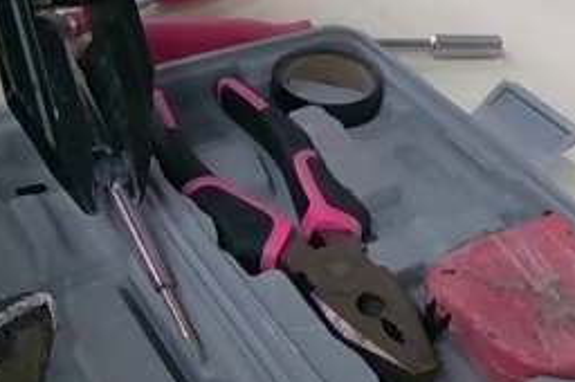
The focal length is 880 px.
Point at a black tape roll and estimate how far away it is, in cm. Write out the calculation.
Location: (344, 70)
Endpoints: (276, 71), (382, 98)
Size in pixels = √((382 - 276)² + (98 - 71)²) = 109 px
Real size ≈ 4.3 cm
Distance = focal length · real size / size in pixels = 880 · 4.3 / 109 = 34.7 cm
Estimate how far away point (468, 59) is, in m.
0.384
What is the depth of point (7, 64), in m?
0.253
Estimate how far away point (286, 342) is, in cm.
24.3
